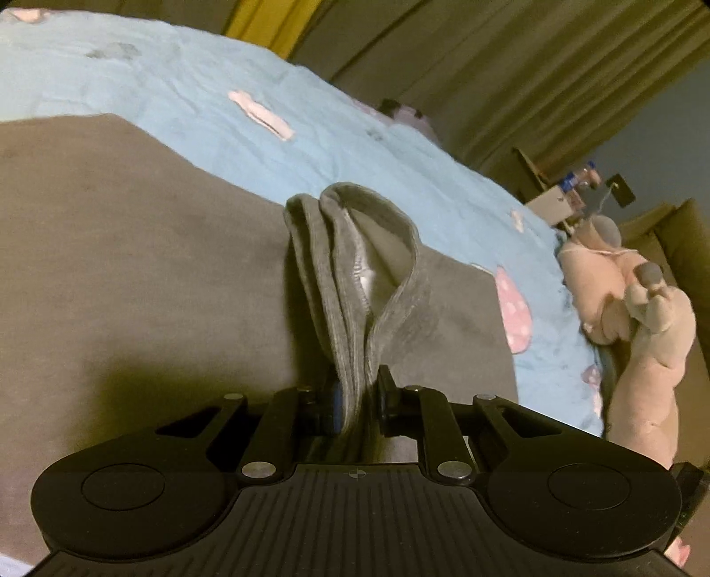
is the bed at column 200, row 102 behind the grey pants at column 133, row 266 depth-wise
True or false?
True.
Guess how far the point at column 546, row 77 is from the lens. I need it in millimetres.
971
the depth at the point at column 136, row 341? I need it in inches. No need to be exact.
5
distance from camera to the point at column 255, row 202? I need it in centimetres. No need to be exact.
22
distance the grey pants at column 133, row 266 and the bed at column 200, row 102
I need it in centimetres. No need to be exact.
21
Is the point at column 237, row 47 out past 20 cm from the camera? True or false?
True.
